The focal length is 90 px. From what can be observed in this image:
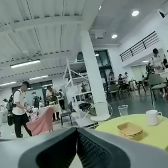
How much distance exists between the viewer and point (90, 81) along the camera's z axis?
218.0 cm

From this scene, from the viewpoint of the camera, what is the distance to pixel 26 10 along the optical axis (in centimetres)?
131.4

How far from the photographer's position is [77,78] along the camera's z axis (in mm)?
2346

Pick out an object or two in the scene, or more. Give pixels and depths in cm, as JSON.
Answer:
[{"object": "container", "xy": [130, 130], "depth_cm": 53.3}]

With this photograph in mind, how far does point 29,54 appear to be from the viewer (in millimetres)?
3069

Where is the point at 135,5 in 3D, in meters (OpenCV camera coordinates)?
(3.186, -4.677, 4.112)

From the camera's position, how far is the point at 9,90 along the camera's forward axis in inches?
169.75

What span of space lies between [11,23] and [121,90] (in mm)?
4497

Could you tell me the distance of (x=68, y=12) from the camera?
174.4 cm

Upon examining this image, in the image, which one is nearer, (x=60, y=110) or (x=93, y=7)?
(x=93, y=7)

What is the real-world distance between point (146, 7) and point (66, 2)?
5.99 meters

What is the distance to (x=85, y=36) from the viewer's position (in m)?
2.25

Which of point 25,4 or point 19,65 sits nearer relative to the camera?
point 25,4

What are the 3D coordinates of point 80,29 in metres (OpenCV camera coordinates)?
(-0.075, -1.446, 2.205)

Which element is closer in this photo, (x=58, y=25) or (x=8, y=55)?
(x=58, y=25)

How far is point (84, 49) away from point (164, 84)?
2.24m

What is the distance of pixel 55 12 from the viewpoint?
5.350ft

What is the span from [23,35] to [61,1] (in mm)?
1369
